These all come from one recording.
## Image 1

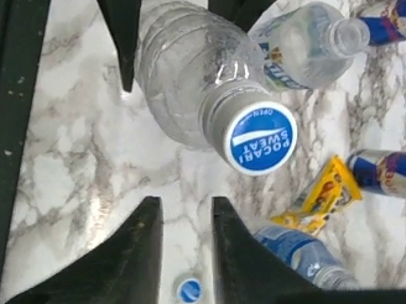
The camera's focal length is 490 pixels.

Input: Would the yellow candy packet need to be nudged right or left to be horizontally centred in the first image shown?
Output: Left
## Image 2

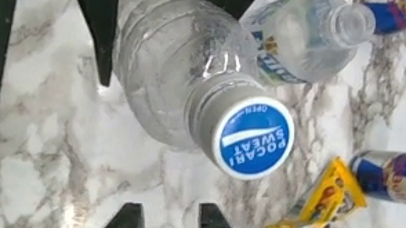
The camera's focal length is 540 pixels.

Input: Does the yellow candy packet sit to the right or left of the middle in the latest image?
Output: Right
